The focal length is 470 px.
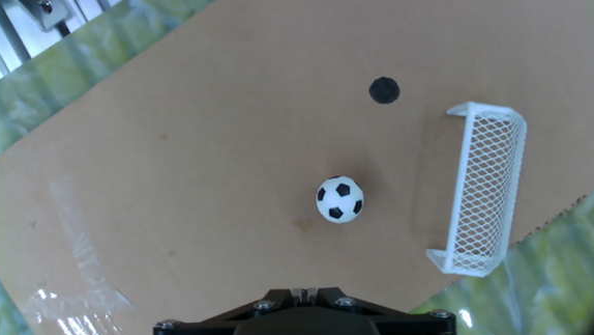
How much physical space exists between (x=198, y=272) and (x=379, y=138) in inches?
7.20

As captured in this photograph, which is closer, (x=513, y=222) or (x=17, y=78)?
(x=513, y=222)

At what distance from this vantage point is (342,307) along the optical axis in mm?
143

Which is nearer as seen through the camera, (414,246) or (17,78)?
(414,246)

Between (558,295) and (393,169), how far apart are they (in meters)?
0.166

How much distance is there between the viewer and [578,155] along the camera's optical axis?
35.7 centimetres

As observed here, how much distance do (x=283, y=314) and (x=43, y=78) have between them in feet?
1.161

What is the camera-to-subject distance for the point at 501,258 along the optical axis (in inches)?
14.05

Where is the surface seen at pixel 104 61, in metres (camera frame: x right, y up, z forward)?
(-0.158, 0.086, 0.391)

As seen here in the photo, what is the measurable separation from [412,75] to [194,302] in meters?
0.254

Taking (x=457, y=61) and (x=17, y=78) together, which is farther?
(x=17, y=78)

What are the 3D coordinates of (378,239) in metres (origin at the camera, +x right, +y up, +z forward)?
(0.065, -0.057, 0.372)

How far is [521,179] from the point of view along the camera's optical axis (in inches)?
14.23

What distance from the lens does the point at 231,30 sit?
0.377m

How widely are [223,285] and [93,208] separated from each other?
0.124 m

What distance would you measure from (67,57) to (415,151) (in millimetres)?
294

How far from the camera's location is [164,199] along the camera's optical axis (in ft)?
1.261

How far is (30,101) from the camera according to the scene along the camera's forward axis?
0.396 meters

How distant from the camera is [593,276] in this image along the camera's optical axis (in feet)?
1.200

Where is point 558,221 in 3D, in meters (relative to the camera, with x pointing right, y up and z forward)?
(0.207, -0.043, 0.366)

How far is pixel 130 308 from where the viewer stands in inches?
15.34
